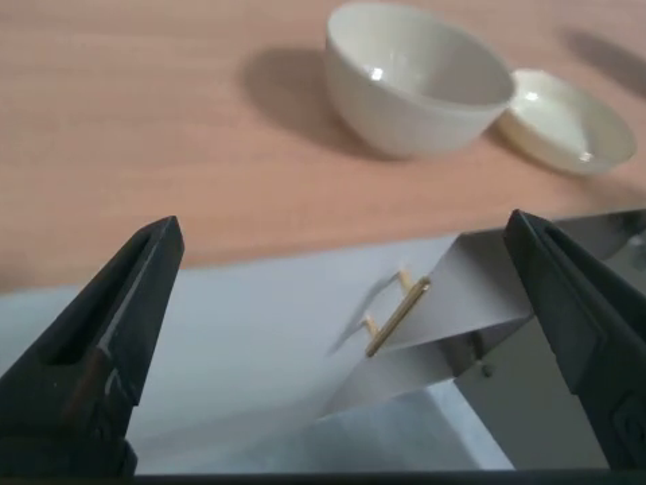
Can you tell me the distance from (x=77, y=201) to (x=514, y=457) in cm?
99.2

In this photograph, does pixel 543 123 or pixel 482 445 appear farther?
pixel 482 445

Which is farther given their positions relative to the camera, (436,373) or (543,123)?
(436,373)

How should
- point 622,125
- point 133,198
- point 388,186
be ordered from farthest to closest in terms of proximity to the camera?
point 622,125, point 388,186, point 133,198

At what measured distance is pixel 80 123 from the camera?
271 mm

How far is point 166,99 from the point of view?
1.007 ft

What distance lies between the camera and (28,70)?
287mm

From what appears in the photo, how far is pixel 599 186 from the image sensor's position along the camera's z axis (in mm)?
394

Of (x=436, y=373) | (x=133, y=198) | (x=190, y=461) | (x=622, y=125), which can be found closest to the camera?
(x=133, y=198)

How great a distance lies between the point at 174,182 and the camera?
10.38 inches

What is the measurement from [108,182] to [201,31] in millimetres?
190

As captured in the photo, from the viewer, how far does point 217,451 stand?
2.560 feet

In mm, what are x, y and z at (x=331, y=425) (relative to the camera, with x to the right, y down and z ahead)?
(20, 418, 1001)

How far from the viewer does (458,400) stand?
113.4 centimetres

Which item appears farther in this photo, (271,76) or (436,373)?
(436,373)

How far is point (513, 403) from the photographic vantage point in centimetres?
89.1

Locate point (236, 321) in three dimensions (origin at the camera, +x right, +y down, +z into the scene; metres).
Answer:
(-0.072, 0.066, 0.365)

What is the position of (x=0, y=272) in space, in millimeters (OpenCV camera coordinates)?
(-153, 14, 203)

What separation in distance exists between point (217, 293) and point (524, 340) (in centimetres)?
71.0

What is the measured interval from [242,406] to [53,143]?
17.13 inches

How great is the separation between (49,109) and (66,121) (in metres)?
0.015

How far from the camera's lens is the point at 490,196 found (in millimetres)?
341

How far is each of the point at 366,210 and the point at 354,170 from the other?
0.038m
